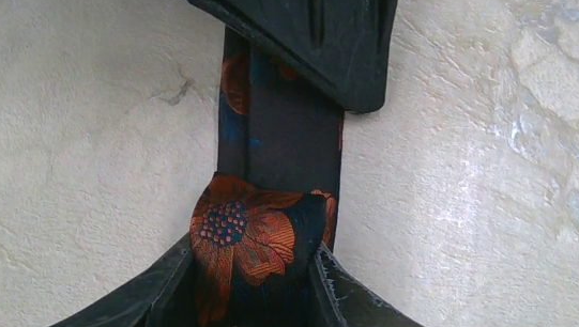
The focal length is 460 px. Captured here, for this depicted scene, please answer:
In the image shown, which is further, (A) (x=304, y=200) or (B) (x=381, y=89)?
(B) (x=381, y=89)

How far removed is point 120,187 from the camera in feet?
0.537

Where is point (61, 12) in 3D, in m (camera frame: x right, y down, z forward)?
(-0.090, -0.060, 0.179)

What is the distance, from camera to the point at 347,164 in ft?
0.553

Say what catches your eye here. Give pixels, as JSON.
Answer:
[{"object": "tie", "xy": [246, 231]}]

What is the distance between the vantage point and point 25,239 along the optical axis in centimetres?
15.8

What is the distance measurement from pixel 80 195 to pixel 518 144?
16.0cm

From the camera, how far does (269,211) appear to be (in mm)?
123

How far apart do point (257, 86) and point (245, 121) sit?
0.013 m

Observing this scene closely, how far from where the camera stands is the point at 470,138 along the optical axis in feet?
0.566

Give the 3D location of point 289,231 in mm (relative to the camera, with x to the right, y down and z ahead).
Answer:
(0, 17, 119)

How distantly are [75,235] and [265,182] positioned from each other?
0.070 meters

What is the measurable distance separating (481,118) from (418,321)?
3.06 inches

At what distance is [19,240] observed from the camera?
0.158m

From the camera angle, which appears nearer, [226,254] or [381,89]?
[226,254]

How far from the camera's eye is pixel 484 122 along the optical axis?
6.85 inches

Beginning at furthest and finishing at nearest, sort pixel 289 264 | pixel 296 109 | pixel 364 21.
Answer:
pixel 296 109 → pixel 364 21 → pixel 289 264

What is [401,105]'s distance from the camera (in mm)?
175
